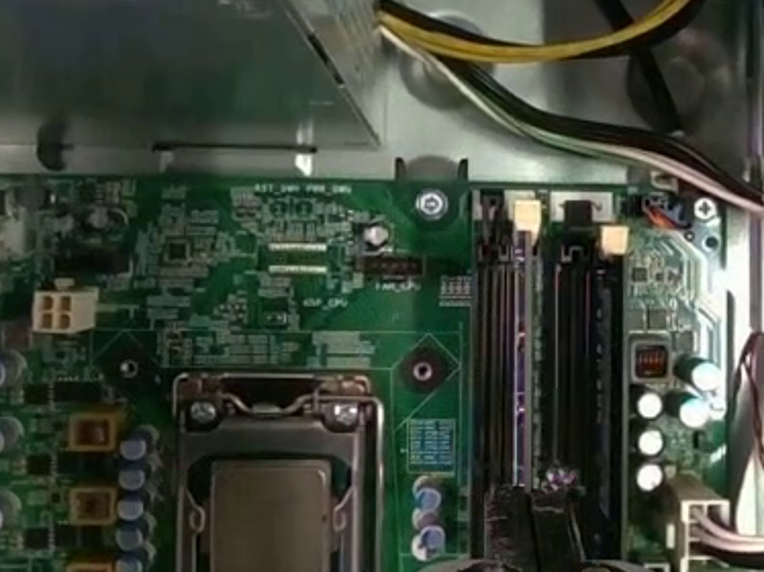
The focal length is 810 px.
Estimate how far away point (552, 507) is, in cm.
13.4
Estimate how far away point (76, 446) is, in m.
0.20
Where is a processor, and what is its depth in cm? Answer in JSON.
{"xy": [268, 521], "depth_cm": 20.2}
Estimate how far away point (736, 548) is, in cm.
18.2
